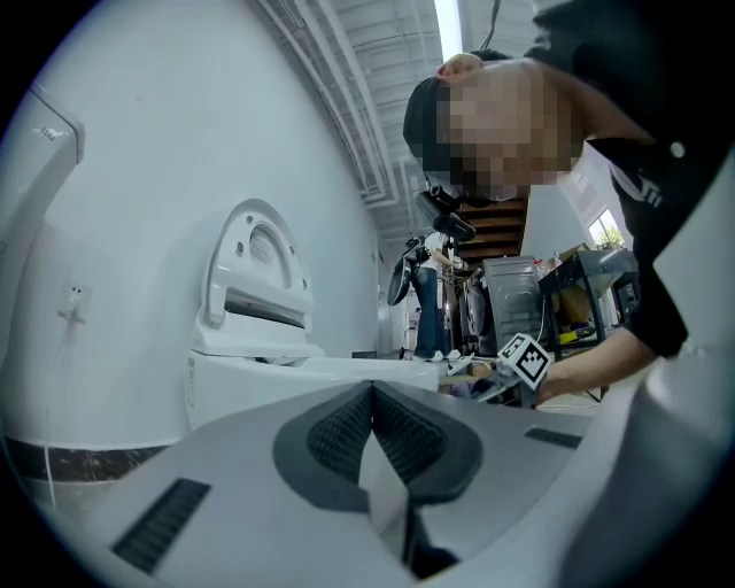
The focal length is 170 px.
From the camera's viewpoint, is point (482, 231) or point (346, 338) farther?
point (482, 231)

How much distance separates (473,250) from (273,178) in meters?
3.089

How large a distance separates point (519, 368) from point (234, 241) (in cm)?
69.5

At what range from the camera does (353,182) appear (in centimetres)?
200.1

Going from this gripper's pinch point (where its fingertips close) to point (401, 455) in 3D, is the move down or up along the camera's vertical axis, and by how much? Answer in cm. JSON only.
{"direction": "down", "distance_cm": 3.3}

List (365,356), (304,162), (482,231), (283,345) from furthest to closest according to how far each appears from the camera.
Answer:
(482,231) → (365,356) → (304,162) → (283,345)

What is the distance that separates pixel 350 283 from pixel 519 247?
3.107 m

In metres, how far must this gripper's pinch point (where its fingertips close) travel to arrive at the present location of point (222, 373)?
0.268

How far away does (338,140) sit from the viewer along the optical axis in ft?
5.201

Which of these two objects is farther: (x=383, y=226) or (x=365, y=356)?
(x=383, y=226)

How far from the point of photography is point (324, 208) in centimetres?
130.5

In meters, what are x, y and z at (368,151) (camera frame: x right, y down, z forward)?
(0.010, -1.668, 1.646)

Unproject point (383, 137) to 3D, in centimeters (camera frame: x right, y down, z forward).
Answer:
(17.0, -171.5, 147.5)

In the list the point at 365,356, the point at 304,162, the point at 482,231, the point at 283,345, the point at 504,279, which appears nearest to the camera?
the point at 283,345

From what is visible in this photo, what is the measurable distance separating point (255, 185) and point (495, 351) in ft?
6.306

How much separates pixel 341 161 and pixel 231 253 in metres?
1.946

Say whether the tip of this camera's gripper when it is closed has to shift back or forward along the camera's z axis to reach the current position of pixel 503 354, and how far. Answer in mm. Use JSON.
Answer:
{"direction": "forward", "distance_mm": 176}

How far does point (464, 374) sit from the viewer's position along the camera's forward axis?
1.129 meters

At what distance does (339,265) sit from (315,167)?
854 millimetres

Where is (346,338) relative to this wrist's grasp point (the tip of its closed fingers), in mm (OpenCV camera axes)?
(-192, 318, 1386)

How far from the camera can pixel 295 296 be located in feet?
1.931

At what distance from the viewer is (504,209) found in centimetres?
211.0

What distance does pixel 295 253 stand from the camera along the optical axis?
0.726m

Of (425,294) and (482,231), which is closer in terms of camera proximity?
(425,294)

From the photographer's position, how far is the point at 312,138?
1122 mm

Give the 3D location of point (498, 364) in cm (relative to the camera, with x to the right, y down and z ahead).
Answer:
(25.8, 13.4, 27.9)

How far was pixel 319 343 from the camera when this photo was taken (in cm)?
109.7
